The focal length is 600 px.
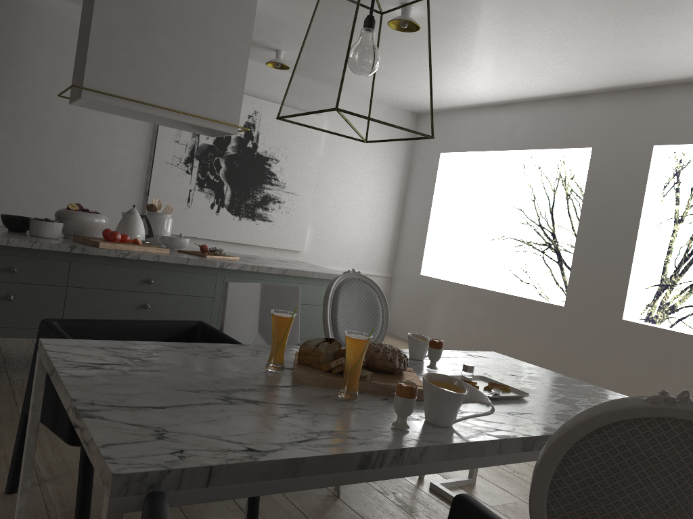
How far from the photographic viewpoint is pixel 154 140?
16.3 feet

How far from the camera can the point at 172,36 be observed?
341 cm

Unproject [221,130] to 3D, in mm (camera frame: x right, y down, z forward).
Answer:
(-757, -786, 3639)

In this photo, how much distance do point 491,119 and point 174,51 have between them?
10.4 feet

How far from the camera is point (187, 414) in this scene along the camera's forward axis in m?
1.20

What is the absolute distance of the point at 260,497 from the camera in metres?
2.16

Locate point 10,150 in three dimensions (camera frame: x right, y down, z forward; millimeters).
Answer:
(-2475, -805, 4420)

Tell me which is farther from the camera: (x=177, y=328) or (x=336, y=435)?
(x=177, y=328)

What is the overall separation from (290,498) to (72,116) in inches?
144

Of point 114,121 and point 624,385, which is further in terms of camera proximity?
point 114,121

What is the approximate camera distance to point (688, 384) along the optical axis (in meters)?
3.89

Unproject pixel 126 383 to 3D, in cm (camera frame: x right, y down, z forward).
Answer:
(-49, 28, 134)

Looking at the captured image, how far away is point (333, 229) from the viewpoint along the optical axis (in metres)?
6.05

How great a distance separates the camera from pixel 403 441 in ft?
4.08

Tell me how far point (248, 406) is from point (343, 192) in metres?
4.85

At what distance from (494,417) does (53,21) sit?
446cm

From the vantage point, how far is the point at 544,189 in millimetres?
5490

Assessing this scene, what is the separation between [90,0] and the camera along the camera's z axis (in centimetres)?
329

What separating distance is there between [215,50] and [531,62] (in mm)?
2174

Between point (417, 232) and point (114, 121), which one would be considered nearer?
point (114, 121)

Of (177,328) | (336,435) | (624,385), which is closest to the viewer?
(336,435)

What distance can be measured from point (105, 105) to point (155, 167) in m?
1.36

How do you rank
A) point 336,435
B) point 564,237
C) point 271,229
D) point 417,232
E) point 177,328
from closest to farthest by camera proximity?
point 336,435, point 177,328, point 564,237, point 271,229, point 417,232
